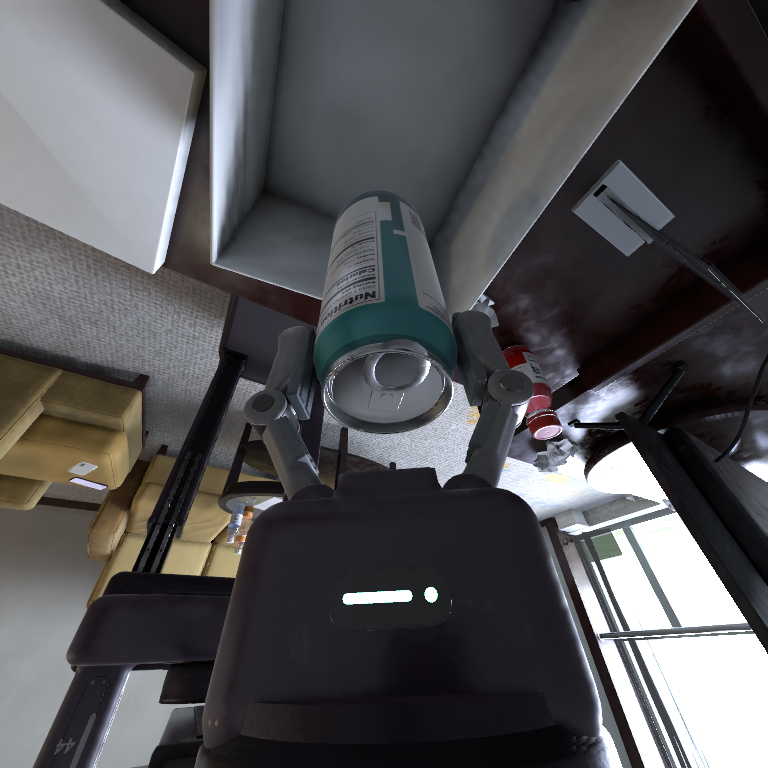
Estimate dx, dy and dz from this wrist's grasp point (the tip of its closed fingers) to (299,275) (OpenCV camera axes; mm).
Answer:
(-69, -73, 134)

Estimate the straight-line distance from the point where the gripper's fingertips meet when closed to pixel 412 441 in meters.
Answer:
2.243

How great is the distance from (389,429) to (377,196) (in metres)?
0.119

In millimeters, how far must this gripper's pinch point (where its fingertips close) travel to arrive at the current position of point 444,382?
28

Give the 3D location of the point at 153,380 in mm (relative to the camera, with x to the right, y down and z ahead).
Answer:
(-1283, -19, 1727)

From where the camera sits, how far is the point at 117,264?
1.224 metres

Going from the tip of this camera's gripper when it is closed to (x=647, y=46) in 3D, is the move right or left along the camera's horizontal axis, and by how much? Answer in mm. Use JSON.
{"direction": "right", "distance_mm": 131}

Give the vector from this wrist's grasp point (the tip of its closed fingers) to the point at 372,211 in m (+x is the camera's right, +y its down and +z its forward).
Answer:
(-0.006, -0.065, 0.026)

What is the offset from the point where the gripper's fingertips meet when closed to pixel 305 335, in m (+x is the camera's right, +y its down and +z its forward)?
(-0.029, -0.003, -0.005)

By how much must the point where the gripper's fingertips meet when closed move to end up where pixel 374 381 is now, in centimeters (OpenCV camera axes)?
(-0.3, 1.4, -2.0)

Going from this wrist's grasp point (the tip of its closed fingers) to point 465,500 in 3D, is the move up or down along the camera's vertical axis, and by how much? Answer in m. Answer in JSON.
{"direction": "down", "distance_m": 0.037}

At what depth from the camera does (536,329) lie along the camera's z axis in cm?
48.4

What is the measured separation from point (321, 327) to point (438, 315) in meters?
0.040

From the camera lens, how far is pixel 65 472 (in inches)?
61.49

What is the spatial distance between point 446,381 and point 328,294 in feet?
0.179

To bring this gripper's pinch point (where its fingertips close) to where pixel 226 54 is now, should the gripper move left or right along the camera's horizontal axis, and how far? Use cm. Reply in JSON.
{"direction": "left", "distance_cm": 8.0}

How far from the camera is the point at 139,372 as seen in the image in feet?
5.499

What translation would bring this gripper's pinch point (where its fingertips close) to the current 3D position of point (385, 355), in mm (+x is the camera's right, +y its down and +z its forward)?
(0, 7, -26)

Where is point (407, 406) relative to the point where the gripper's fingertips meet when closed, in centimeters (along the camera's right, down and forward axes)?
(0.8, 2.3, -0.7)

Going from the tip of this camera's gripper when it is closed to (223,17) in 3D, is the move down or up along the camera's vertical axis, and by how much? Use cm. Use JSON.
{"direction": "up", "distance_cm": 15.6}
